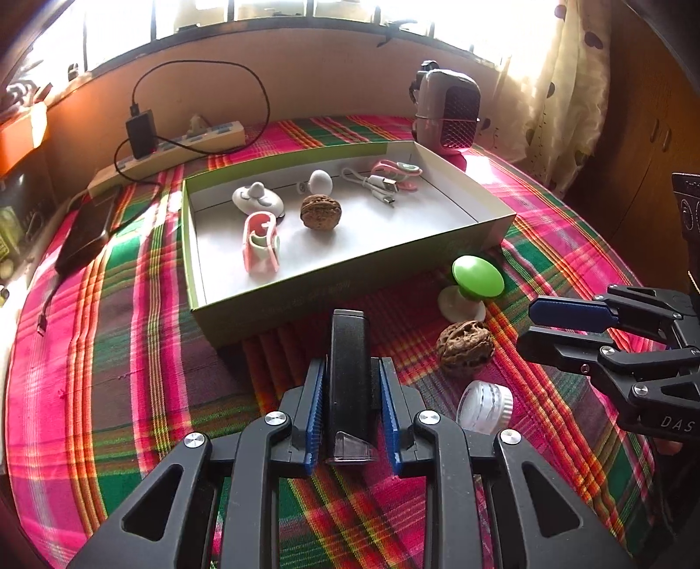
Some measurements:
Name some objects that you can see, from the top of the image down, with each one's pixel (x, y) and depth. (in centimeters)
white power strip: [167, 155], 26.9 cm
pink plastic clip: [400, 172], 23.7 cm
white plastic hook: [320, 182], 20.7 cm
white USB cable: [384, 189], 23.0 cm
brown walnut: [321, 212], 17.9 cm
pink plastic clip: [261, 241], 16.6 cm
green cardboard box: [375, 244], 19.3 cm
green knob: [477, 279], 13.8 cm
brown walnut: [467, 345], 11.6 cm
clear plastic bottle cap: [484, 407], 9.9 cm

